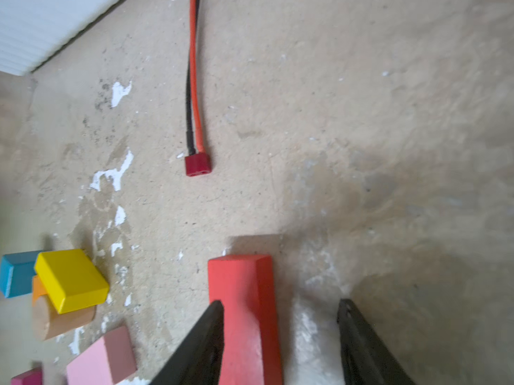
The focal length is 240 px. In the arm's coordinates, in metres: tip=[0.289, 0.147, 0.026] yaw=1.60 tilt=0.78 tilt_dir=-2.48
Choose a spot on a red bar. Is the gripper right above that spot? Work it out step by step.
Red bar: pixel (243, 298)
Where the gripper would land: (297, 301)
Gap right in the picture ≈ -0.019 m
Gap up in the picture ≈ 0.003 m
Picture right, in the arm's axes = (cos(yaw), sin(yaw)) = (cos(1.60), sin(1.60)) = (-0.029, 1.000)
Picture up, in the arm's axes = (-sin(yaw), cos(yaw)) = (-1.000, -0.029)
Move = gap right * picture right + gap up * picture up = -0.019 * (-0.029, 1.000) + 0.003 * (-1.000, -0.029) = (-0.002, -0.019) m
New position = tip + move = (0.289, 0.147) + (-0.002, -0.019) = (0.287, 0.128) m
Length of the move = sqrt((-0.002)^2 + (-0.019)^2) = 0.019 m
Lined up (within 0.02 m)? 0.019 < 0.02, so yes
